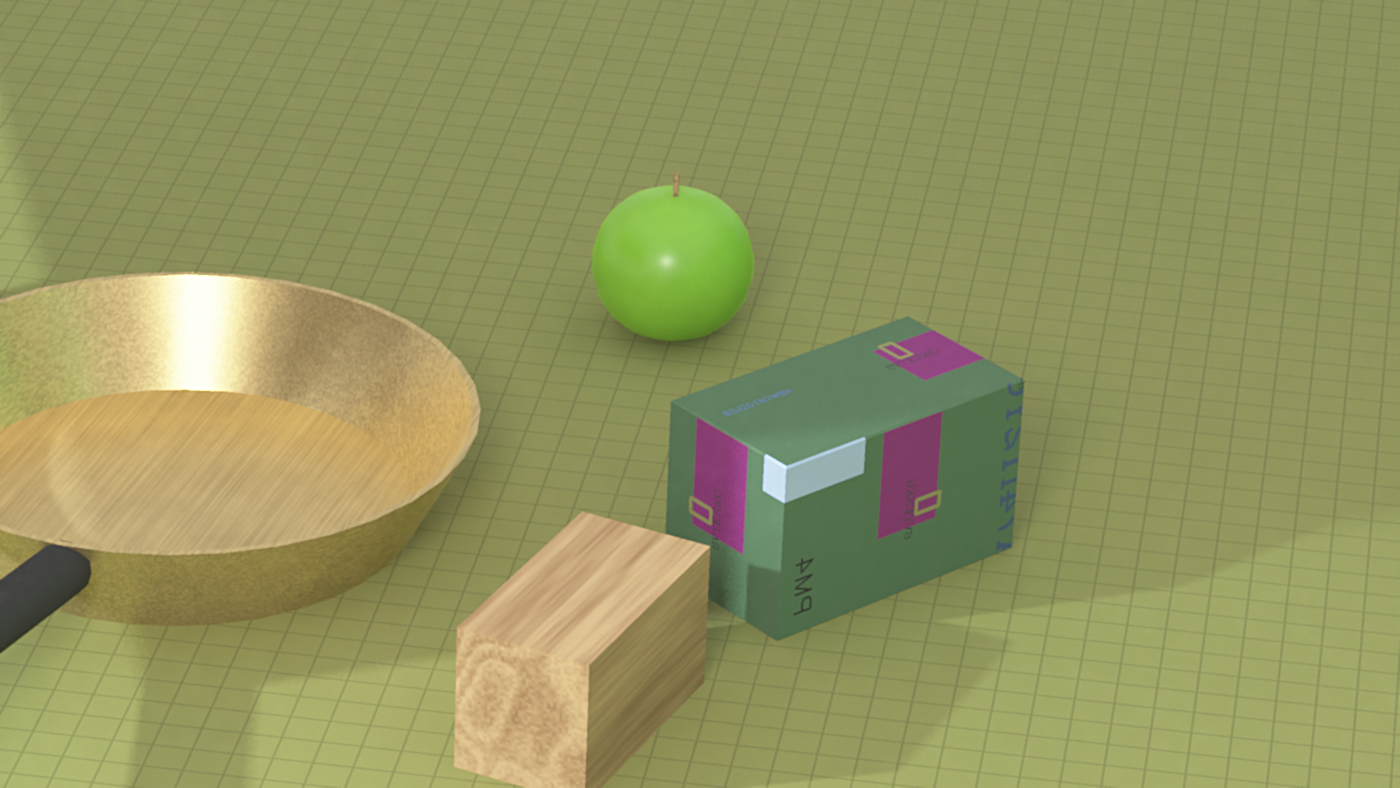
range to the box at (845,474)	2.05 m
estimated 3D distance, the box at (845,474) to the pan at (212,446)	0.28 m
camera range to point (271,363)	2.22 m
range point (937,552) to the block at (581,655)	0.22 m
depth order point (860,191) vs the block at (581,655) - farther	point (860,191)
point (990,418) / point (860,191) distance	0.35 m
